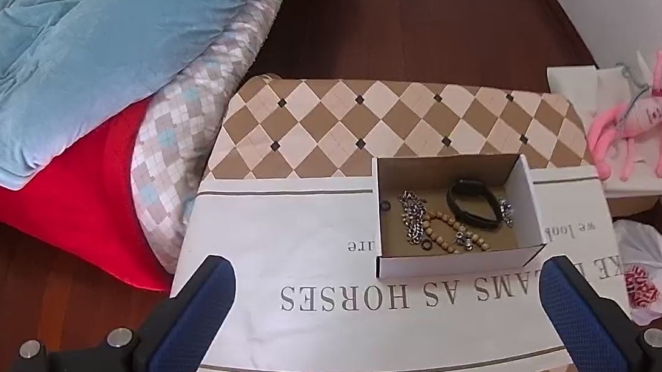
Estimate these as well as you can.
(1) Is the black wristband at [474, 188] more than 3 cm in width?
Solution: Yes
(2) How far is the pink plush toy at [630, 119] from me, looking through this camera, in centimeters? Just the number.
Solution: 83.8
(3) If I'm looking through this camera, how far away is the blue quilt at [94, 21], in centimeters? Just the number.
Solution: 41.8
